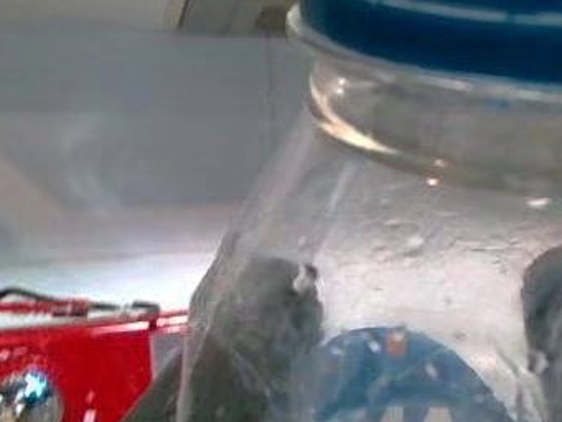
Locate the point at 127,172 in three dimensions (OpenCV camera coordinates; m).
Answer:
(-0.141, -0.036, 0.655)

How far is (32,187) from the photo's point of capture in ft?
2.06

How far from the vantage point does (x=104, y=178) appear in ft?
2.13

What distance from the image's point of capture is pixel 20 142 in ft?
2.07

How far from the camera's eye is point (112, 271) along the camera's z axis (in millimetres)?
636

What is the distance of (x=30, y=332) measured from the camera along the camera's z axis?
418 mm

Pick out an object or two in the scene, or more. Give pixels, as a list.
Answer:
- blue-capped water bottle (529, 323)

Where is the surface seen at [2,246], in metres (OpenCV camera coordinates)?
(-0.237, 0.031, 0.612)

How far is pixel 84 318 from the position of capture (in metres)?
0.44

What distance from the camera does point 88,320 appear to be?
17.14 inches

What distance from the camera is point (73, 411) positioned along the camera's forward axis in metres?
0.41
